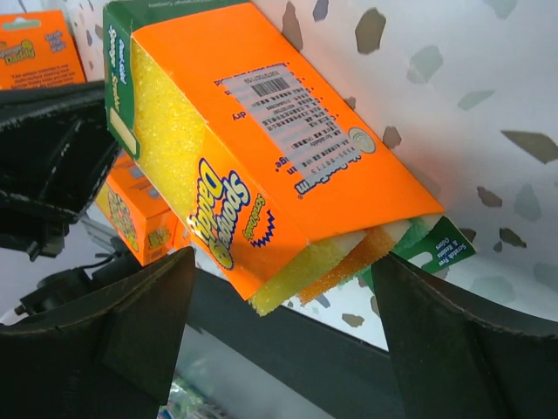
If this photo were flipped upside down, would the shelved sponge pack located at [280, 181] appear above the orange pack located at [37, 50]?

Yes

If this image were projected onto a thin screen and watched from behind the screen, would the orange pack located at [37, 50] appear to the left or right of the shelved sponge pack located at [280, 181]?

Right

From the camera's viewpoint, on which side of the orange pack located at [37, 50] is the shelved sponge pack located at [280, 181] located: right or left?

Right

